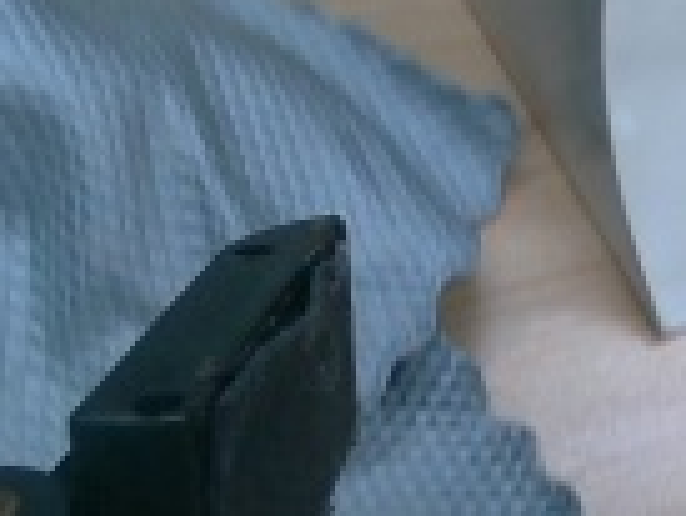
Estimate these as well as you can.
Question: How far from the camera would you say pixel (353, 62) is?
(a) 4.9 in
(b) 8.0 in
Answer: (b)

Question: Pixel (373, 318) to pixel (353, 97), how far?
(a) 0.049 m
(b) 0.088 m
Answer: (a)

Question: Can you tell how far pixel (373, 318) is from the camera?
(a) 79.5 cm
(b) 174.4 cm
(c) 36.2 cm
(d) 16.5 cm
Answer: (d)

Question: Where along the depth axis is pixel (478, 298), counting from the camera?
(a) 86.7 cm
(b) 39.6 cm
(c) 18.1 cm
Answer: (c)

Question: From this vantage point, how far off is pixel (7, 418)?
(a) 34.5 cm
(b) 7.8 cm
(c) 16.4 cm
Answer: (c)

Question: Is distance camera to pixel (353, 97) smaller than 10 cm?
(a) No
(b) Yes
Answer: (a)

